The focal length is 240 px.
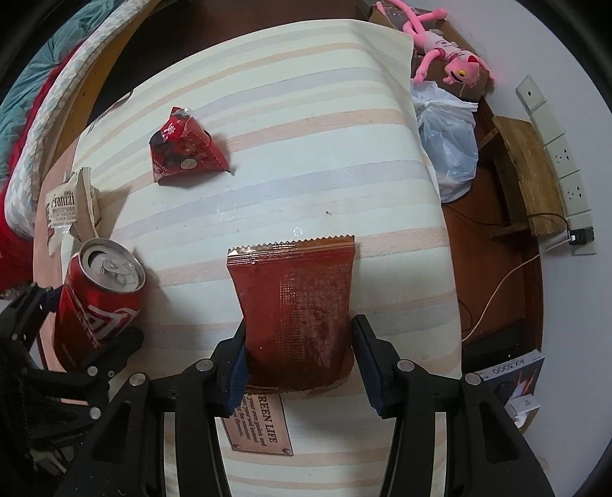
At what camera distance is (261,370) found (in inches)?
3.77

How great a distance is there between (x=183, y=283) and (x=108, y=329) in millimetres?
65

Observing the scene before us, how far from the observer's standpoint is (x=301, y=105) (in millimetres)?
135

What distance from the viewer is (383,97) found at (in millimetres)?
127

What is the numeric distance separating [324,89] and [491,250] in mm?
618

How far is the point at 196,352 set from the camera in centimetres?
13.8

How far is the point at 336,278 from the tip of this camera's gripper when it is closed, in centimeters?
3.9

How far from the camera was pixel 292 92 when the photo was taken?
136mm

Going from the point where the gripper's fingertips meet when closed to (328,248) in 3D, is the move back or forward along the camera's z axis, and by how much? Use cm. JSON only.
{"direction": "back", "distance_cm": 2.3}

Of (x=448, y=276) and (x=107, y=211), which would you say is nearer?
(x=448, y=276)

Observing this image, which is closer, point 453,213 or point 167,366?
point 167,366

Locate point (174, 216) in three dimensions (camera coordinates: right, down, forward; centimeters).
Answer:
(-9.0, -3.0, 14.5)

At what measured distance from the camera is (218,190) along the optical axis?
0.140 m

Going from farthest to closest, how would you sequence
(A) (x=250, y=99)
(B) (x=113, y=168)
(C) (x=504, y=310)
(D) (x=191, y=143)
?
(C) (x=504, y=310) → (B) (x=113, y=168) → (A) (x=250, y=99) → (D) (x=191, y=143)

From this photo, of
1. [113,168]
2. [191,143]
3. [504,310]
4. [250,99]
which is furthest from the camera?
[504,310]

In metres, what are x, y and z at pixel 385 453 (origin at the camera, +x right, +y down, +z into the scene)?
(0.057, 0.134, 0.115)

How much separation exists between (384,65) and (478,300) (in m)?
0.589

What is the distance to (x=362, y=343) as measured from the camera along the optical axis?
92mm

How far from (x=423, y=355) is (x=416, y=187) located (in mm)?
98

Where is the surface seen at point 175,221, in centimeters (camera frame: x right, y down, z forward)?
(-8.8, -2.7, 14.4)

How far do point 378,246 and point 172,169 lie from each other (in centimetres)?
13.3

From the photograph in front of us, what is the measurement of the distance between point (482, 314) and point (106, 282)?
0.724 metres

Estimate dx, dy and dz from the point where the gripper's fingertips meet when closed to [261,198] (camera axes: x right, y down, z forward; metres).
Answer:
(-0.026, -0.073, 0.006)

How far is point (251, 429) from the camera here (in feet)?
0.426

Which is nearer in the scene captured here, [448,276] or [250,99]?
[448,276]

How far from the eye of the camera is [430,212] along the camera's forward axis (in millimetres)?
121

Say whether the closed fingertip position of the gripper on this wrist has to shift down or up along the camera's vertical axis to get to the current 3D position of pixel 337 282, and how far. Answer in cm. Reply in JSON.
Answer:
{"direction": "up", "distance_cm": 2.6}
